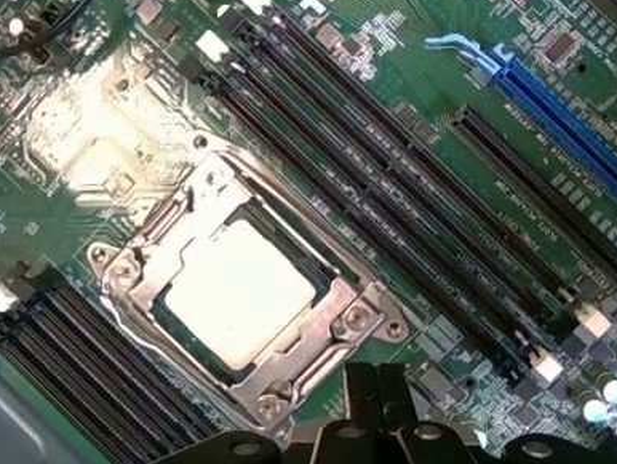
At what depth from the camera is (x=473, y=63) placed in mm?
201

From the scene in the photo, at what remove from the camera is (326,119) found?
0.209 meters

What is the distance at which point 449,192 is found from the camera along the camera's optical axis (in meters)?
0.206

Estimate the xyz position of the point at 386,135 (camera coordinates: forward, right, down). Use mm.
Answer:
(208, 26, -32)

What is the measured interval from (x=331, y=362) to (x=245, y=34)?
4.44 inches

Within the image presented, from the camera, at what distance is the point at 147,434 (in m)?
0.234

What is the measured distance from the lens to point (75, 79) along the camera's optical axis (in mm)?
221

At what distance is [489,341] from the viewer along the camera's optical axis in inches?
8.30

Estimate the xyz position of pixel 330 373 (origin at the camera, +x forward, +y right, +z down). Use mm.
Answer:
(220, 8, 49)

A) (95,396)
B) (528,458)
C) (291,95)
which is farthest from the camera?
(95,396)

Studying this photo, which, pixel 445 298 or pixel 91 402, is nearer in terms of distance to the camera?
pixel 445 298

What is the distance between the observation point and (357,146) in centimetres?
20.8

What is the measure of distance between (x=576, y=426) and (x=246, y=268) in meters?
0.125

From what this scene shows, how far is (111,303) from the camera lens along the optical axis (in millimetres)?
227

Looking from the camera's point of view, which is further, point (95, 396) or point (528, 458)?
point (95, 396)

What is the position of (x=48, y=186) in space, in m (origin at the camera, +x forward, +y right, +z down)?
(0.228, -0.093, -0.017)

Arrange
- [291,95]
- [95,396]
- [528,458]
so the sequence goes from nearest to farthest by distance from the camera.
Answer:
[528,458] → [291,95] → [95,396]

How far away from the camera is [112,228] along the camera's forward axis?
0.743ft

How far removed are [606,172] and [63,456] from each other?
213mm

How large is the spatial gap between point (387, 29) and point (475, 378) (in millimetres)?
122

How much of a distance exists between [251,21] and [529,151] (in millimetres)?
100

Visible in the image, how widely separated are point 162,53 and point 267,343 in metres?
0.106
